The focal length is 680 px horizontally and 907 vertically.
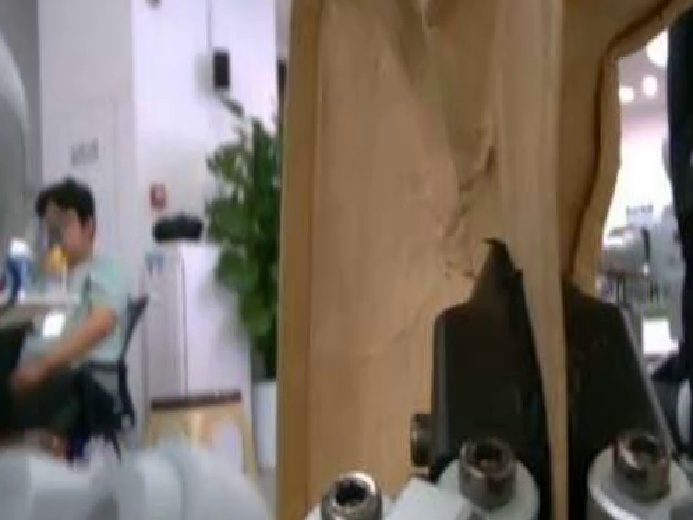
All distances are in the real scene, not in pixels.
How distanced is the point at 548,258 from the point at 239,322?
396.9 centimetres

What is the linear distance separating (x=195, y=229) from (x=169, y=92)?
0.826m

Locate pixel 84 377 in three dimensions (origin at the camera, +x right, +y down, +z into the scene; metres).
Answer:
(-1.078, 0.373, 3.049)

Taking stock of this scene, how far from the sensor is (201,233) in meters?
3.945

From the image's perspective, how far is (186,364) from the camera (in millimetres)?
3733

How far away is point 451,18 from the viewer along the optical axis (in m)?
0.152

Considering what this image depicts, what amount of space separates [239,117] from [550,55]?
4.697 m

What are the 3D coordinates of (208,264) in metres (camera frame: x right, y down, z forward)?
(-0.734, 0.021, 3.897)

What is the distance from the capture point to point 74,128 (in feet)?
14.737

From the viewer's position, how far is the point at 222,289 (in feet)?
12.970

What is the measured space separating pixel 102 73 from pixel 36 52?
0.653 meters

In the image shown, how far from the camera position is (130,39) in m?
4.233

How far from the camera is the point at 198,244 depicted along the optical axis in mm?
3890

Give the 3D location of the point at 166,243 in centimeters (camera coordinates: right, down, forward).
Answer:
(-95.1, -6.4, 389.8)

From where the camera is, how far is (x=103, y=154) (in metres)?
4.332

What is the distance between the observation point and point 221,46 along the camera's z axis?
468.6cm
